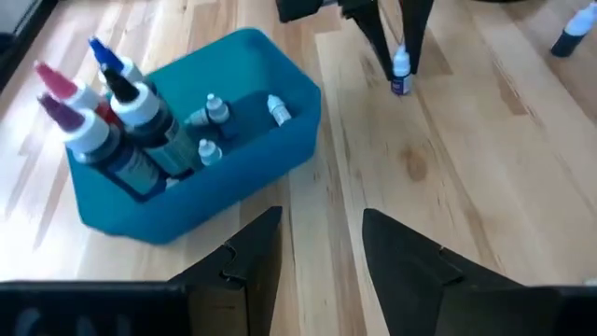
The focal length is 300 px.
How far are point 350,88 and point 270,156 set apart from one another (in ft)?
0.431

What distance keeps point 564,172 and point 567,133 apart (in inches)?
1.65

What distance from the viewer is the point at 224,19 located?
409 mm

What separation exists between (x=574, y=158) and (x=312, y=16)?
314mm

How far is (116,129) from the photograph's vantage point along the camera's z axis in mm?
208

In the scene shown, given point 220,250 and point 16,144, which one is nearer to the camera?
point 220,250

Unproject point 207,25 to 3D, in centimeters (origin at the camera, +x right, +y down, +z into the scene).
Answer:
(-12.6, -19.6, 40.6)

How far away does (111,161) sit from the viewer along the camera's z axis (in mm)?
208

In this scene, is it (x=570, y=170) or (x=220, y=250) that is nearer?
(x=220, y=250)

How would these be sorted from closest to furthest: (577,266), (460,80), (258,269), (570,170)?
(258,269) < (577,266) < (570,170) < (460,80)

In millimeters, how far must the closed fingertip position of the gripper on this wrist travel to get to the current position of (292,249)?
130

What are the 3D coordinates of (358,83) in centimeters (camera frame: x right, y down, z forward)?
(6.1, -9.1, 31.5)

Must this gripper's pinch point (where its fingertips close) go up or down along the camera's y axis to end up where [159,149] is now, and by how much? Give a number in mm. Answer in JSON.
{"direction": "up", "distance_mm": 35}

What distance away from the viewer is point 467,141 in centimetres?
26.2

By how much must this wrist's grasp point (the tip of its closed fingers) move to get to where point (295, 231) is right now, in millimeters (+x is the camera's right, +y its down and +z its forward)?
(-14, 29, 130)

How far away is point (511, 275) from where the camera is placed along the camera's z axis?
0.202 metres

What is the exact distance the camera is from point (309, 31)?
371 millimetres

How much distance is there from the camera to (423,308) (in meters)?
0.067

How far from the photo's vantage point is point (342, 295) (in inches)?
8.27

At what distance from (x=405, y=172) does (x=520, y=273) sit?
0.105 m

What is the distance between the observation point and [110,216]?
0.203 meters

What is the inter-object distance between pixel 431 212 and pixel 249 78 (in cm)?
22.3

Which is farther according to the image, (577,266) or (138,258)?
(138,258)

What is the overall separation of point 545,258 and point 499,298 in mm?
214

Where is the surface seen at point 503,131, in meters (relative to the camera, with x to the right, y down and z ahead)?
(0.178, -0.035, 0.263)

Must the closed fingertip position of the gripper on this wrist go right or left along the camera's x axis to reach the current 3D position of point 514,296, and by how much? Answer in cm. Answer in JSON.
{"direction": "right", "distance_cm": 2.1}

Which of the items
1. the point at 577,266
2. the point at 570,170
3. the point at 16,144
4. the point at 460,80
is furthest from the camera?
the point at 16,144
